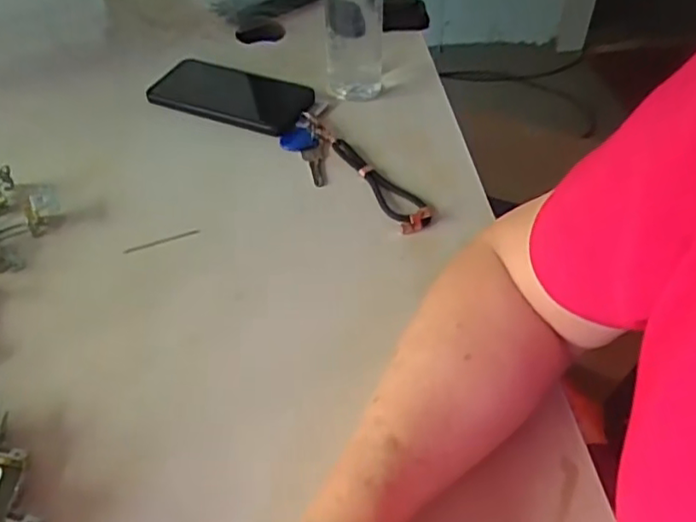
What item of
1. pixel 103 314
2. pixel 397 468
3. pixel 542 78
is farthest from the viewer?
pixel 542 78

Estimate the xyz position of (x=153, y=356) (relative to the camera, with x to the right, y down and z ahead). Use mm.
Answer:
(-139, 69, 455)

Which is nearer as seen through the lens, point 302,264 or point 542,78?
point 302,264

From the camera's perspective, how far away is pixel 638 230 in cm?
28.9

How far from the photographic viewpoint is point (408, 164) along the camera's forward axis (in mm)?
612

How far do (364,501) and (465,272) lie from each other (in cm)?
15.8

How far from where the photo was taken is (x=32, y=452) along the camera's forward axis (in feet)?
1.326

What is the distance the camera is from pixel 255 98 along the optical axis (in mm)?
689

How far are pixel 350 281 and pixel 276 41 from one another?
0.410 m

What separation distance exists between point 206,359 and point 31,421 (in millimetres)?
118

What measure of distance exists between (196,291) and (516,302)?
243 millimetres

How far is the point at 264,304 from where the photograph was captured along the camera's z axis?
48.4 centimetres

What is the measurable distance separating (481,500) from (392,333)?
125mm

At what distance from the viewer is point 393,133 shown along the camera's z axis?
0.626 meters

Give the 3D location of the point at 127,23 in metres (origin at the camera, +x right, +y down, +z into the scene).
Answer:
(-0.271, -0.293, 0.781)

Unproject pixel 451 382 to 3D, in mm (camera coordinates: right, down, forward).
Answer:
(59, 69, 355)

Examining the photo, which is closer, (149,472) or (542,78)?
(149,472)

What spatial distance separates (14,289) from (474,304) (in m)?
0.354

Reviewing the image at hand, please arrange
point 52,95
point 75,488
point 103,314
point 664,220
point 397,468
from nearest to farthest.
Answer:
point 664,220 → point 397,468 → point 75,488 → point 103,314 → point 52,95

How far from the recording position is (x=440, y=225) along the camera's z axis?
53.6 centimetres

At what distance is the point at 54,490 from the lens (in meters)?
0.387

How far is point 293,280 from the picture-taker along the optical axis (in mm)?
499
